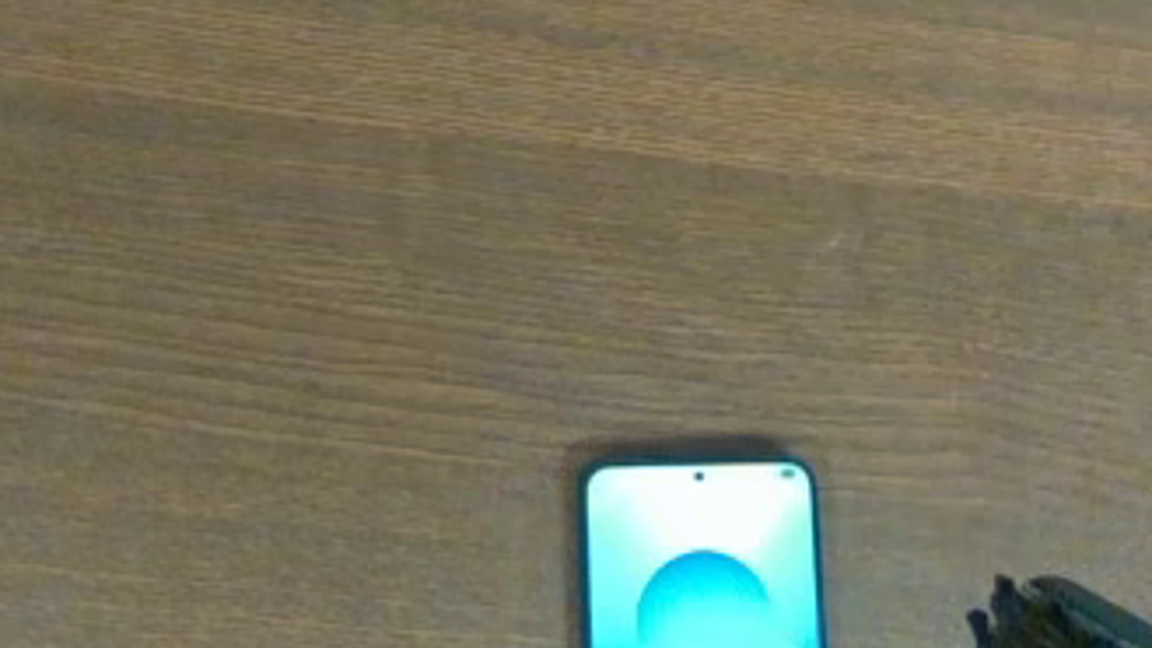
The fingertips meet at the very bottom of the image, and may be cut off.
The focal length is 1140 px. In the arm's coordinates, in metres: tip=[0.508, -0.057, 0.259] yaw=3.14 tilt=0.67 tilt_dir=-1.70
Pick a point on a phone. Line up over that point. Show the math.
Phone: at (702, 534)
Going straight down, the gripper lands at: (388, 511)
Offset right in the picture ≈ 0.098 m
Offset up in the picture ≈ -0.006 m
Picture right, in the arm's axes = (cos(yaw), sin(yaw)) = (cos(3.14), sin(3.14)) = (-1.000, 0.002)
Picture up, in the arm's axes = (-sin(yaw), cos(yaw)) = (-0.002, -1.000)
Move = offset right * picture right + offset up * picture up = 0.098 * (-1.000, 0.002) + (-0.006) * (-0.002, -1.000) = (-0.098, 0.006) m
New position = tip + move = (0.508, -0.057) + (-0.098, 0.006) = (0.410, -0.051) m
Distance to move = sqrt((-0.098)^2 + 0.006^2) = 0.098 m
Lined up already (within 0.02 m)? 0.098 >= 0.02, so no
